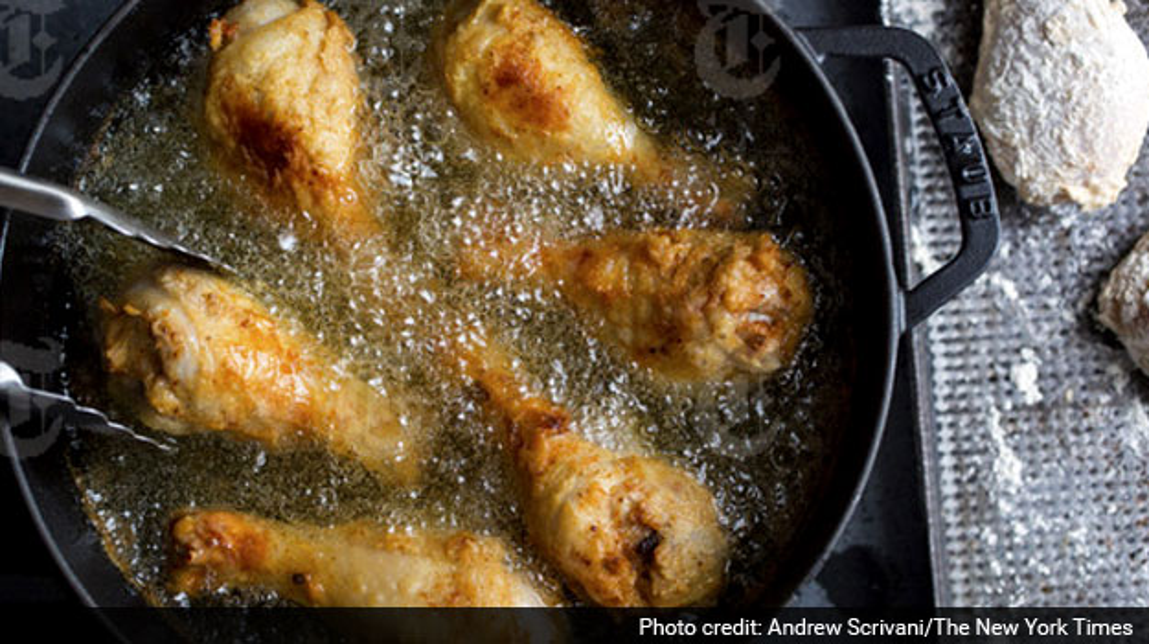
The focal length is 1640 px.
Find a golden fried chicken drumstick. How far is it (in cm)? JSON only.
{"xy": [346, 565], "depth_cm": 54.6}
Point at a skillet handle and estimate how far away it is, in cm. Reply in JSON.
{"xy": [953, 151], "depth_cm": 53.4}
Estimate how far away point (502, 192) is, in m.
0.57
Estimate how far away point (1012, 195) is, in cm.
62.3
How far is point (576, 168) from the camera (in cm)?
56.4
